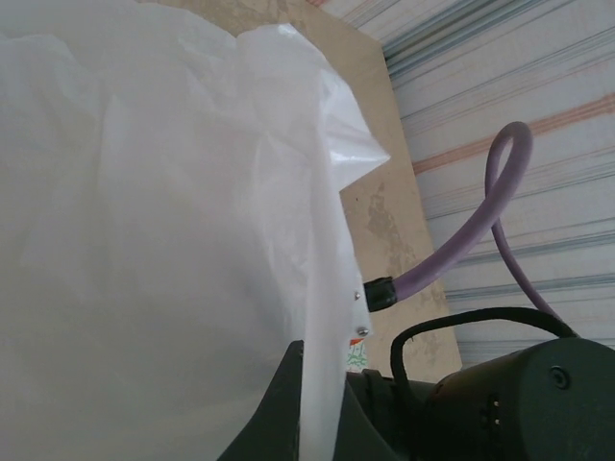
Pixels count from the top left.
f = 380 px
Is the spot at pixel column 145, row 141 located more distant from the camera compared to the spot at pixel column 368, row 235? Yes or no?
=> no
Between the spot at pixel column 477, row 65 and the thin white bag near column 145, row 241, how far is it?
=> 72.7 cm
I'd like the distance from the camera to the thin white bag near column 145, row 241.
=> 30.1 cm
